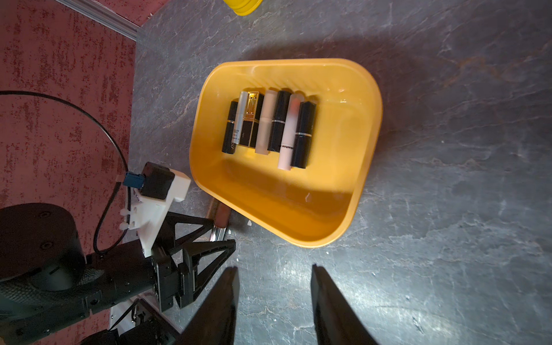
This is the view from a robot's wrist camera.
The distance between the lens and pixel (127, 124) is 66 centimeters.
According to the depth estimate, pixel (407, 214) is 19 centimeters from the camera.
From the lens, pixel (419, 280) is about 18 centimeters away.
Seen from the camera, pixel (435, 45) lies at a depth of 19 centimeters.
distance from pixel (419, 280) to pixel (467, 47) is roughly 20 centimeters
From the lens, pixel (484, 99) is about 16 centimeters away.
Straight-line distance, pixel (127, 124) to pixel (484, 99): 84 centimeters.
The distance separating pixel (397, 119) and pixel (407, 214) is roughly 9 centimeters.
